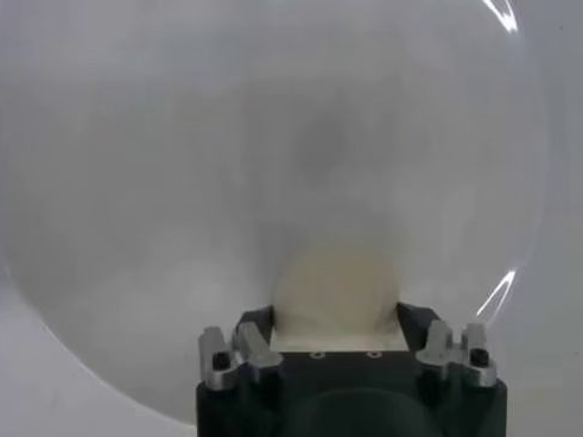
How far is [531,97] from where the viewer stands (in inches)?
9.80

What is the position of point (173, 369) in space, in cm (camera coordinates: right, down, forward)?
(-6.5, 8.5, 22.1)

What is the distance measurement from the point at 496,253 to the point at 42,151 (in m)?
0.278

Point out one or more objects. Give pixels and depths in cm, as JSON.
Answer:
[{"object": "plate", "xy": [233, 141], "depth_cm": 22.4}]

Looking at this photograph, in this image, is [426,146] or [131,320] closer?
[131,320]

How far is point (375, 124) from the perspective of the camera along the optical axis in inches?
9.49

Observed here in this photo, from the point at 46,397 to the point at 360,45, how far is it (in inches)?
10.46

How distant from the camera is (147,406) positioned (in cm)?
21.8

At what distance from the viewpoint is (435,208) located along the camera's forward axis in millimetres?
253

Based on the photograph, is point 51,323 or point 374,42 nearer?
point 51,323

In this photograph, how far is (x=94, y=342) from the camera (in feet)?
0.698

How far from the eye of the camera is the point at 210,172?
0.223m

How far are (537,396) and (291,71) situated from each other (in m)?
0.307

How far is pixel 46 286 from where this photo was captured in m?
0.204

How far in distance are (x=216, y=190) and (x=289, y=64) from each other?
0.084 metres

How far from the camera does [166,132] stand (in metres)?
0.216

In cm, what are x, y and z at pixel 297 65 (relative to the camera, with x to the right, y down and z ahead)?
(0.4, -8.8, 22.8)
